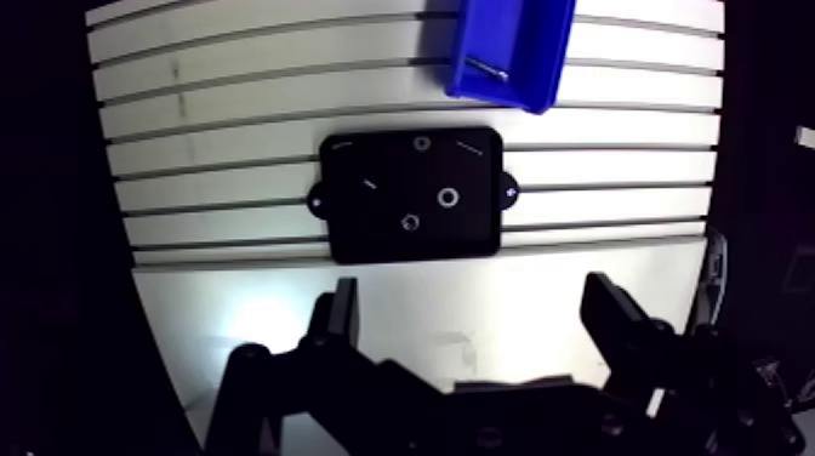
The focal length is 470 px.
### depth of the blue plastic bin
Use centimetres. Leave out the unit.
45.6

